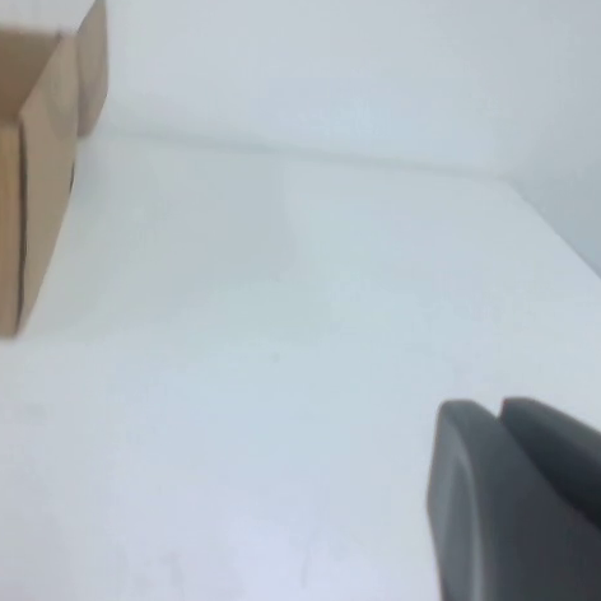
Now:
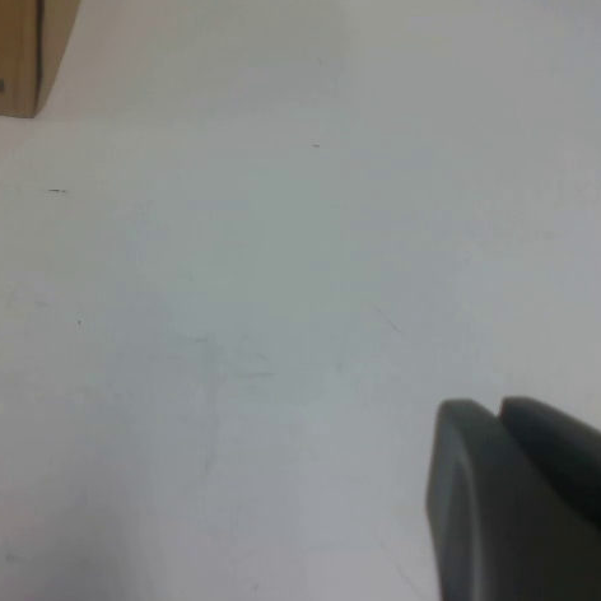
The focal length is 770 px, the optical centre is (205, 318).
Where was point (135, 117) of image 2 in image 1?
[108, 335]
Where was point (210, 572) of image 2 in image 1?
out of view
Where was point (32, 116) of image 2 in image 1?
[13, 336]
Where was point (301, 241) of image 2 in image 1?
[262, 452]
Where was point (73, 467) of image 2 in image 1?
out of view
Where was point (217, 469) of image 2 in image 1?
out of view
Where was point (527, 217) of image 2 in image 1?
hidden
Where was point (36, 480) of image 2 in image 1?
out of view
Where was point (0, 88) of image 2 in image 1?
out of view
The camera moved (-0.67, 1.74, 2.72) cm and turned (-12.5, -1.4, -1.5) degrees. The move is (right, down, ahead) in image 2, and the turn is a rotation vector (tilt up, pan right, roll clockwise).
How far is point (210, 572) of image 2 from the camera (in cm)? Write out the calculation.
Same point in image 1: out of view, so can't triangulate
Estimated depth ≈ 22.2 cm
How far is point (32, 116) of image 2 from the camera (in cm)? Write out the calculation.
Same point in image 1: (13, 336)
Lens distortion: small
With the camera's turn undone = (13, 336) rotated by (12.5, 1.4, 1.5) degrees = (31, 162)
Shift in y = 162 - 116 = 46 px
Pixels from centre = 162 - 318 = -156 px
Depth = (focal length · move down - pixels from centre · move ahead) / shift = (770 · 1.74 - (-156) · 2.72) / 46 = (1339.8 - (-424.32)) / 46 = 1764.12 / 46 = 38.4 cm
